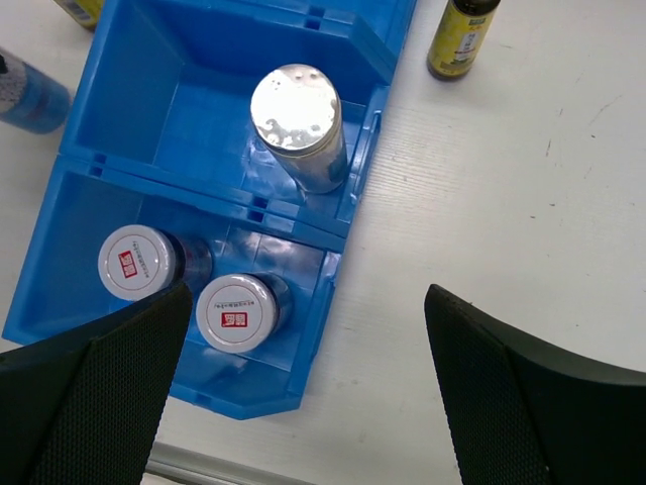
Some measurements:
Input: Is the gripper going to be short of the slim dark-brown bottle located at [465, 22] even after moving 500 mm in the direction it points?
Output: nope
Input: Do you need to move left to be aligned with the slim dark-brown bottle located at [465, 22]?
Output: nope
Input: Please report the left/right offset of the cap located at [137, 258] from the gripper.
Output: left: 142 mm
